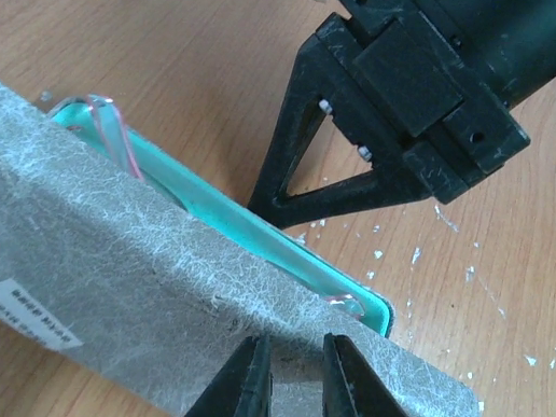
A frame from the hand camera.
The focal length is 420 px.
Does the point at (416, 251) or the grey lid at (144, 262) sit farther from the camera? the point at (416, 251)
